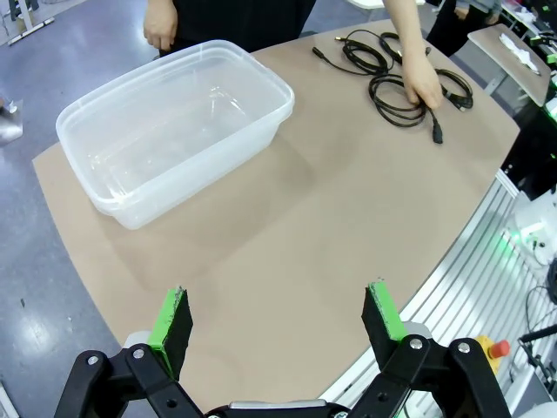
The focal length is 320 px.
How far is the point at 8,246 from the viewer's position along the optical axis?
1.170 metres

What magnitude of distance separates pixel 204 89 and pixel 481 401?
60.2 cm

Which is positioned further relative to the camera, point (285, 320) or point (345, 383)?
point (345, 383)

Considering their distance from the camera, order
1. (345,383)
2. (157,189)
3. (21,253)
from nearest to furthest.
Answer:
(157,189), (345,383), (21,253)

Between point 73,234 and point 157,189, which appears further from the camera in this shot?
point 73,234

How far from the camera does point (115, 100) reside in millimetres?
431

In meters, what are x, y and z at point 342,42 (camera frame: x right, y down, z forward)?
(0.177, -0.477, 0.772)

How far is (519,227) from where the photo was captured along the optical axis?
771 mm

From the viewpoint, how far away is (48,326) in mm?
1068

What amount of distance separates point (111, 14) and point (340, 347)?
3.011m

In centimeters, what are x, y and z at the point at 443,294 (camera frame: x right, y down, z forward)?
(38.4, 18.6, 65.0)

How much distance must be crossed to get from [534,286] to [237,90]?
97.9 centimetres

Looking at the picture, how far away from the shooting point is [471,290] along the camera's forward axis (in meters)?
0.668

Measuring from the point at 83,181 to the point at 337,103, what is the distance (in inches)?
20.40

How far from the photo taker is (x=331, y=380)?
0.393m

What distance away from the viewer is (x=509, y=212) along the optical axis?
2.676 ft

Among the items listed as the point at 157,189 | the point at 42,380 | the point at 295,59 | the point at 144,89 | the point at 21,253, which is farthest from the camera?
the point at 21,253

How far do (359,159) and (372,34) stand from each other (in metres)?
0.540

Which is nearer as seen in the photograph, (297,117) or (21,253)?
(297,117)

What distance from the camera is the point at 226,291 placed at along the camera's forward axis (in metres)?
0.424

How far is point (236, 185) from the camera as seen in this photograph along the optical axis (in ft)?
1.646

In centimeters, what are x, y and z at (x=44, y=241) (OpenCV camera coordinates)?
(-113.4, 13.1, 123.5)

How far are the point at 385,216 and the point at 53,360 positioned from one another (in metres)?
1.399
